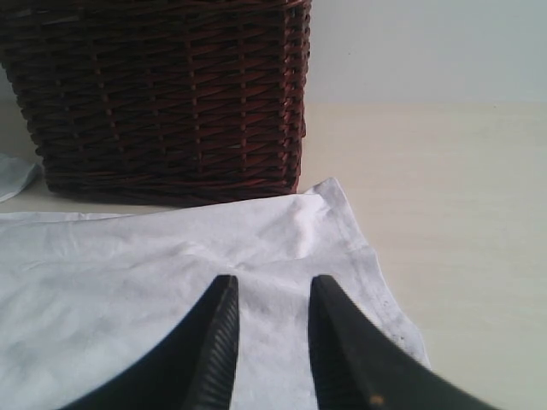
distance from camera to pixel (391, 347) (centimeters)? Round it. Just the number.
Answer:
8
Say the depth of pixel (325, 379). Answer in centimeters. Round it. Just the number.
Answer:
10
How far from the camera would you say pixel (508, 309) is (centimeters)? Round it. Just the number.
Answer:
34
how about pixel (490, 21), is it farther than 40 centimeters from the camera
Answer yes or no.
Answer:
Yes.
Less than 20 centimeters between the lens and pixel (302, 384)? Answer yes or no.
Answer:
No.
